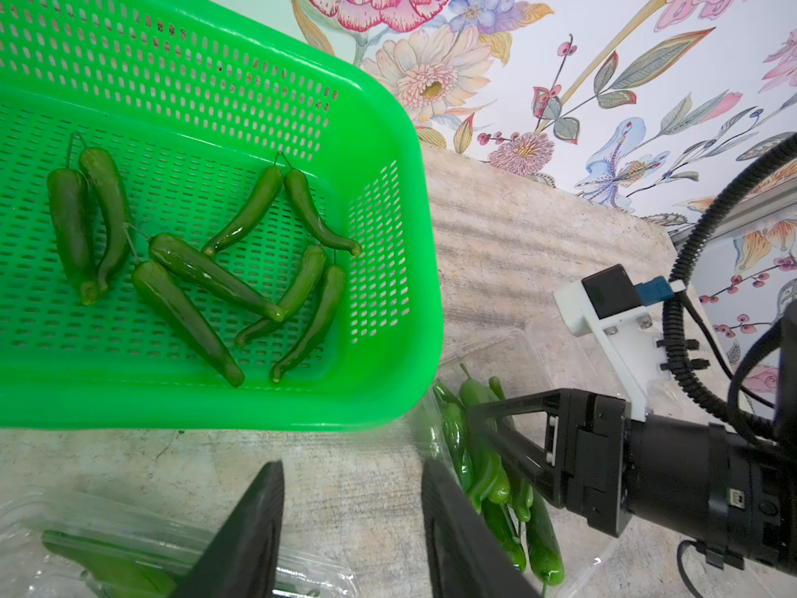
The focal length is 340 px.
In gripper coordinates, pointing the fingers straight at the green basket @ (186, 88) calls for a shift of 13 cm left and 10 cm up.
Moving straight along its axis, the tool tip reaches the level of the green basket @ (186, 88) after 24 cm.
